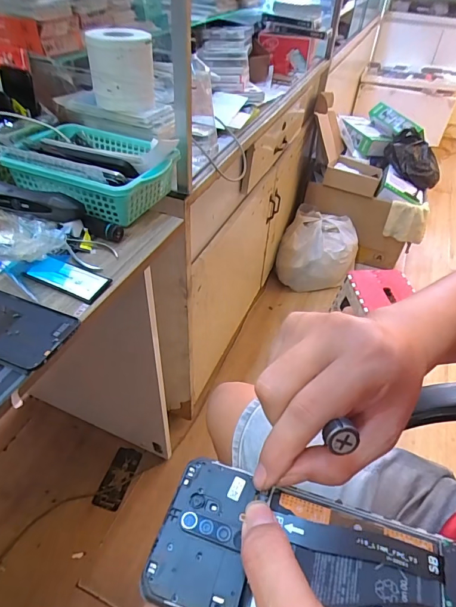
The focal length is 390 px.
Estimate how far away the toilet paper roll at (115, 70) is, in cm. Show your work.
Edge pixels: (119, 27), (119, 111)
Actual size ≈ 13.1 cm
Apparent size = 111 - 27 = 84 px
Depth = focal length * actual size / apparent size = 390 * 13.1 / 84 = 60.8 cm
